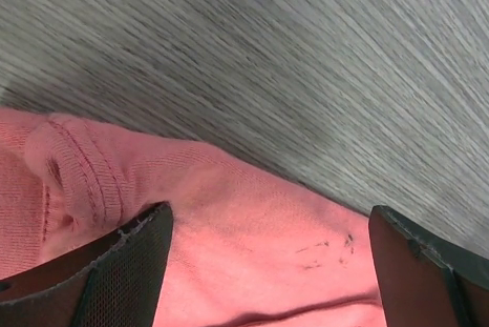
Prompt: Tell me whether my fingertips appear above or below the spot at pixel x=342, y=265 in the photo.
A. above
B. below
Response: A.

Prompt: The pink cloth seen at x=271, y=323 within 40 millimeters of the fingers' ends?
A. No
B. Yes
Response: A.

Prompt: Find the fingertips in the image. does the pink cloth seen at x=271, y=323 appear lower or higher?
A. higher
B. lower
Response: B.

